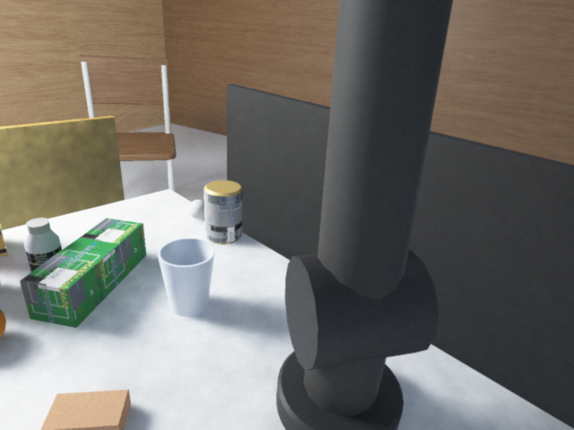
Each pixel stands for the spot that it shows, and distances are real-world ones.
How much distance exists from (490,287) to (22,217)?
3.750ft

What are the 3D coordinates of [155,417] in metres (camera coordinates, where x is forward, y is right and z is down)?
(0.430, -0.145, 0.224)

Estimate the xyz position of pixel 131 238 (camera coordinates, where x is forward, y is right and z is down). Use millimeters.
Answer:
(655, -261, 40)

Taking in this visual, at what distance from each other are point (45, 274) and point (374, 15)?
52.3 centimetres

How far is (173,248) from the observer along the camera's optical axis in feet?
1.926

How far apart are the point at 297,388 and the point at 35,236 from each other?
445 millimetres

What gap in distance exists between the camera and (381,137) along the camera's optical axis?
0.969 feet

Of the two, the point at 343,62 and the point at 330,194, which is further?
the point at 330,194

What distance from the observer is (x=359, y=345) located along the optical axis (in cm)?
34.5

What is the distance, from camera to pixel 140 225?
2.232 feet

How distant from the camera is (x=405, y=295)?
35.6cm

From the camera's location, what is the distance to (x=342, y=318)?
336 millimetres

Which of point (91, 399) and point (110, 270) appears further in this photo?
point (110, 270)

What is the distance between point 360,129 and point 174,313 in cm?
41.9

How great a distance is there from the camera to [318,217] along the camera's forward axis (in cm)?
92.0

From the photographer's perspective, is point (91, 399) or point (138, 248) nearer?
point (91, 399)

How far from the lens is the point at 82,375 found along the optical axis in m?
0.473
